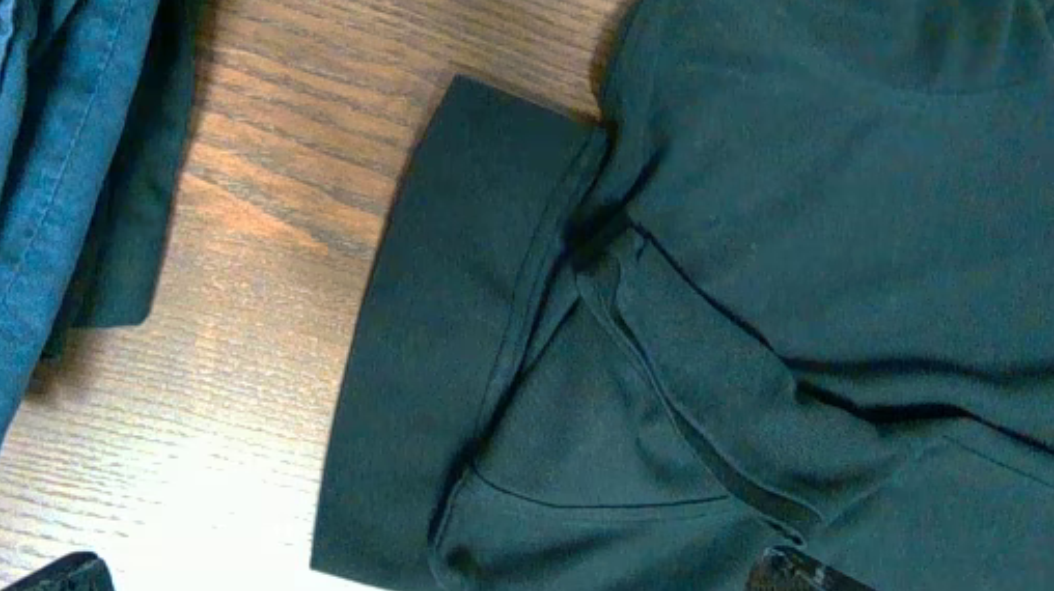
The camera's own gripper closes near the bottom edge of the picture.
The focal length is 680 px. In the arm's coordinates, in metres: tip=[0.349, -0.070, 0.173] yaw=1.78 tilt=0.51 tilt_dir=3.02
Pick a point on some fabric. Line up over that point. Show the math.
Fabric: at (725, 334)
Spot straight below the gripper: (352, 440)
Offset right in the image ≈ 0.165 m
Offset up in the image ≈ 0.046 m
Image right, in the arm's axes = (cos(yaw), sin(yaw)) = (cos(1.78), sin(1.78)) = (-0.208, 0.978)
Image up, in the arm's axes = (-sin(yaw), cos(yaw)) = (-0.978, -0.208)
Move = offset right · image right + offset up · image up = 0.165 · (-0.208, 0.978) + 0.046 · (-0.978, -0.208) = (-0.079, 0.152) m
New position = tip + move = (0.349, -0.070) + (-0.079, 0.152) = (0.270, 0.082) m
Distance to move = √((-0.079)² + 0.152²) = 0.171 m
Lined up to begin with (within 0.02 m)? 0.171 ≥ 0.02, so no
